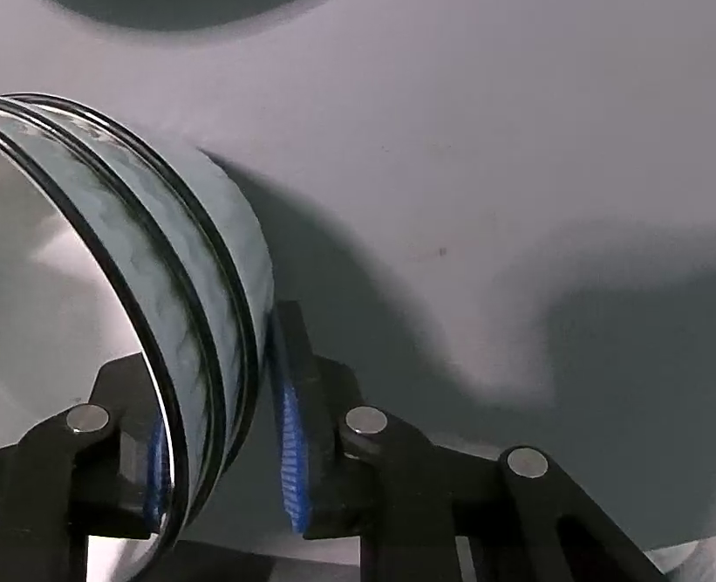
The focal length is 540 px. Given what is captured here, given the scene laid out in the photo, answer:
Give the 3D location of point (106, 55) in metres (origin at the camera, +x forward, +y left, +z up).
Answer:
(0.146, 0.079, 0.074)

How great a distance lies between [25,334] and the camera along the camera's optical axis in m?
0.14

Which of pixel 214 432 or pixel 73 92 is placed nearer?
pixel 214 432

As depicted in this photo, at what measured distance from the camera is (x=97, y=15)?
0.14 meters

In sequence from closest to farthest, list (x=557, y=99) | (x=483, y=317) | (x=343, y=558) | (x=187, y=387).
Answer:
(x=187, y=387) → (x=557, y=99) → (x=483, y=317) → (x=343, y=558)

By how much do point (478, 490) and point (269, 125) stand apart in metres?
0.11

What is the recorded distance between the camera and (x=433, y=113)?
0.461ft

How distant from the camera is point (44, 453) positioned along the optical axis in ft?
0.22

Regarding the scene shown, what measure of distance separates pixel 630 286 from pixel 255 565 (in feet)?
0.55

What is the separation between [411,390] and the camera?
16.7 centimetres

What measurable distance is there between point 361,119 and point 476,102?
0.03 metres

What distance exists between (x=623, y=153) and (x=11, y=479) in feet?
0.51

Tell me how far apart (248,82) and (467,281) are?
3.34 inches

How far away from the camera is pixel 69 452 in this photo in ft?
0.23

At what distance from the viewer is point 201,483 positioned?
0.10 m

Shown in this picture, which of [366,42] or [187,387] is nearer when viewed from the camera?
[187,387]

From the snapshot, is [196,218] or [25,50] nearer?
[196,218]

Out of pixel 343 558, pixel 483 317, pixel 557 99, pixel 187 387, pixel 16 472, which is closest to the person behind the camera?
pixel 16 472

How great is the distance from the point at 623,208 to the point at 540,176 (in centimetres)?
2.8

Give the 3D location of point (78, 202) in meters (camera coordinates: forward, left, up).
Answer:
(0.074, 0.043, 0.013)

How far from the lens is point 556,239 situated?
146 millimetres

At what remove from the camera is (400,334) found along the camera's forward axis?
161mm

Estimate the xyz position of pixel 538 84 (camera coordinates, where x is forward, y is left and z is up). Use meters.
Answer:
(0.134, -0.052, 0.053)
